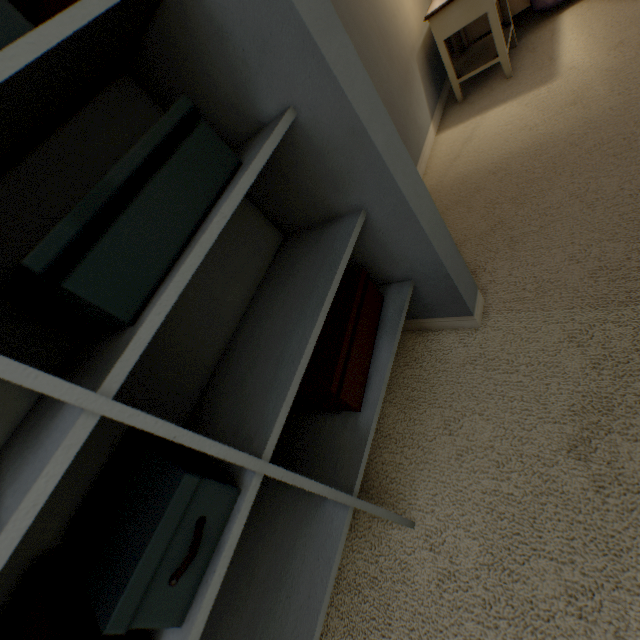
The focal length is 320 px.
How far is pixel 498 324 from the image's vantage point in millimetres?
1123

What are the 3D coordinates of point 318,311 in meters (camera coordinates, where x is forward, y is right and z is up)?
(0.73, 0.00, 0.02)

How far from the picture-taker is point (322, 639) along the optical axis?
0.92 metres

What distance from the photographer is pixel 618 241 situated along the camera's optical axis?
3.38 feet

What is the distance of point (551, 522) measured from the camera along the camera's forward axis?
30.2 inches

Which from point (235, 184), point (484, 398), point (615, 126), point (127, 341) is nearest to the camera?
point (127, 341)

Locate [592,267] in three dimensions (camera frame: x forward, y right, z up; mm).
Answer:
(1035, 882, 170)

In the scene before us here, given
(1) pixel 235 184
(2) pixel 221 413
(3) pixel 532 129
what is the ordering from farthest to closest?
(3) pixel 532 129 → (2) pixel 221 413 → (1) pixel 235 184

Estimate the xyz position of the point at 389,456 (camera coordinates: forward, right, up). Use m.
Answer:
(1.10, 0.24, -0.47)

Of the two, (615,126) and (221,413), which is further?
(615,126)

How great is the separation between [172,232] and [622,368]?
3.70 feet

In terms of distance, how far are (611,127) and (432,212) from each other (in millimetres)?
1048

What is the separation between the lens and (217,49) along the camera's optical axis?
0.65 m

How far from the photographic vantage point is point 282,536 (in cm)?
83

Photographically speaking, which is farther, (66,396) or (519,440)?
(519,440)

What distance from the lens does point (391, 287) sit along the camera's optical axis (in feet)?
3.59

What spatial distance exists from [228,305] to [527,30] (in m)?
2.79

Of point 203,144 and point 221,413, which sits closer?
point 203,144

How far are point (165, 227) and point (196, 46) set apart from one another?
427 mm

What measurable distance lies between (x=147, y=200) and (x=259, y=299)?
465mm

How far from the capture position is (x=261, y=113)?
2.41 feet

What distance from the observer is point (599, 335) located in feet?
3.01

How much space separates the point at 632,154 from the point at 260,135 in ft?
4.47
